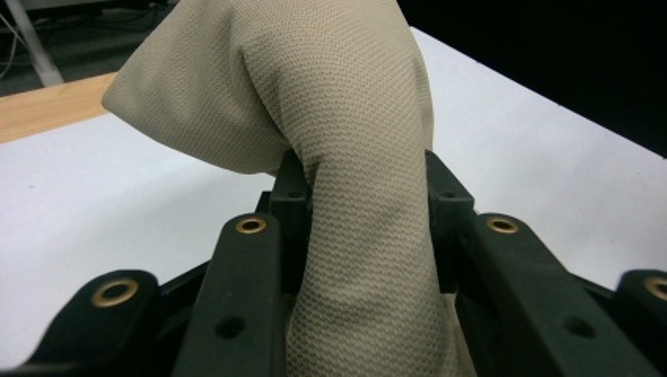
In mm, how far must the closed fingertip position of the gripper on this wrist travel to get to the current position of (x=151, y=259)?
179

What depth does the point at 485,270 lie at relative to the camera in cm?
6.6

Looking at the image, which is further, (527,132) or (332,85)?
(527,132)

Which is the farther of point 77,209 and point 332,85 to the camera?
point 77,209

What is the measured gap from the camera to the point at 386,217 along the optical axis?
0.256ft

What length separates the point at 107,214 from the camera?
9.56 inches

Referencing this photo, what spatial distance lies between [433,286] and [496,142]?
1.126 feet

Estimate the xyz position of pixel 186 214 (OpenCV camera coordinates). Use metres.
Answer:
(-0.109, 0.019, 0.252)

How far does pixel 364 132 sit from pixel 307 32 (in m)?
0.03

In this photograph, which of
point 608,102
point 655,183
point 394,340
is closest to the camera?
point 394,340

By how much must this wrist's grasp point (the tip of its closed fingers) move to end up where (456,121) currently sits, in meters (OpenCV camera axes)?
(0.136, -0.072, 0.282)

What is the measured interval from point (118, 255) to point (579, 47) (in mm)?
764

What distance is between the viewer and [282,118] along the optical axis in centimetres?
9.0

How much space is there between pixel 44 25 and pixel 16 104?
71.88 inches

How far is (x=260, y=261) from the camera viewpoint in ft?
0.21

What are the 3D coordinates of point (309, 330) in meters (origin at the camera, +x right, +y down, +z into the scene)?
(-0.005, 0.030, 0.073)

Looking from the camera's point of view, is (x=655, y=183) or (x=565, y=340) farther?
(x=655, y=183)

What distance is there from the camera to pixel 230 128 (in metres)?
0.11

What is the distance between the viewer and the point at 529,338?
0.05m

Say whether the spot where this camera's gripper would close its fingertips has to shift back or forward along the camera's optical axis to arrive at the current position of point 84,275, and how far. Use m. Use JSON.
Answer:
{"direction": "forward", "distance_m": 0.103}

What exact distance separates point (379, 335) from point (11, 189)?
0.987 feet

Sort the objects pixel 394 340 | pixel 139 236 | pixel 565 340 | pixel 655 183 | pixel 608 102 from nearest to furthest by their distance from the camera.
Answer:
1. pixel 565 340
2. pixel 394 340
3. pixel 139 236
4. pixel 655 183
5. pixel 608 102

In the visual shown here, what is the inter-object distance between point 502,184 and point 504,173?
1.7cm

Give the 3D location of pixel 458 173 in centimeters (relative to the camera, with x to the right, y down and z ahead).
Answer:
(12.0, -1.5, 32.7)

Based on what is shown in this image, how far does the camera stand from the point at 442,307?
7.8 centimetres

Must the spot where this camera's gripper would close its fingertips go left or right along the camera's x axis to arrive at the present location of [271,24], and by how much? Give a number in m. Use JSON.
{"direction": "left", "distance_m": 0.021}

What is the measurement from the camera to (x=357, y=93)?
0.09 metres
